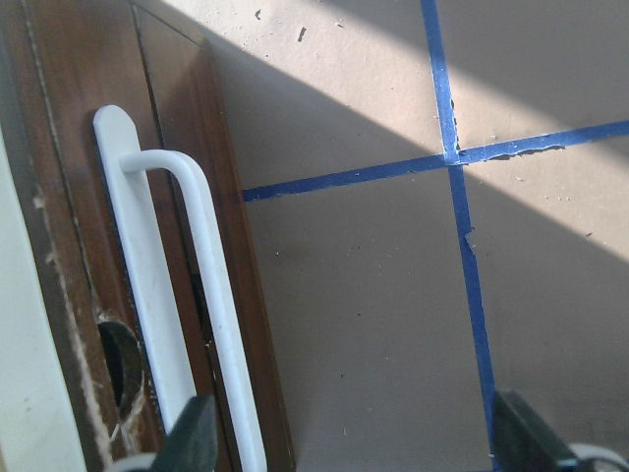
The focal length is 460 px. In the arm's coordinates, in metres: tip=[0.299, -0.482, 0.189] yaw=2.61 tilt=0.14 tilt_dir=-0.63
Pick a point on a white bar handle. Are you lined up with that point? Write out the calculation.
White bar handle: pixel (125, 162)
Going straight down, the gripper lands at: (368, 290)
Error right in the picture ≈ -0.091 m
Error up in the picture ≈ 0.088 m
Picture right, in the arm's axes = (cos(yaw), sin(yaw)) = (cos(2.61), sin(2.61)) = (-0.862, 0.507)
Picture up, in the arm's axes = (-sin(yaw), cos(yaw)) = (-0.507, -0.862)
Move = error right · picture right + error up · picture up = -0.091 · (-0.862, 0.507) + 0.088 · (-0.507, -0.862) = (0.034, -0.122) m
Goal = tip + move = (0.299, -0.482) + (0.034, -0.122) = (0.333, -0.604) m
Length of the move = √(0.034² + (-0.122)²) = 0.127 m
Lined up (within 0.02 m)? 0.127 ≥ 0.02, so no
